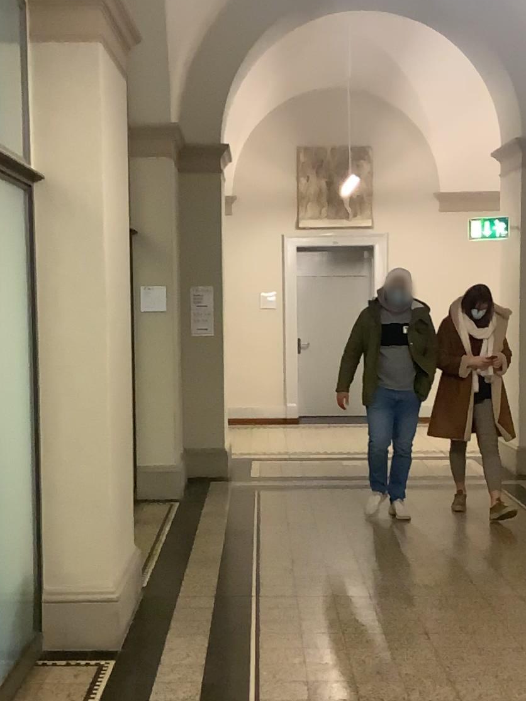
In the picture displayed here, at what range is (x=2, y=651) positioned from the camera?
13.4 ft

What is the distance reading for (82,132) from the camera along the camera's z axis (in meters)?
4.64

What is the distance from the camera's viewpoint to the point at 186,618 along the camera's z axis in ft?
16.3

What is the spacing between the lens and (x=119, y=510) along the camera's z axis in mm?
4960

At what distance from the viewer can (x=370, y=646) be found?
4.55 meters

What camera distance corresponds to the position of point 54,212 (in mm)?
4495

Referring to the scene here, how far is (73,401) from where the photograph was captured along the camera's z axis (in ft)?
15.1

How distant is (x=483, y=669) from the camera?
4261 mm
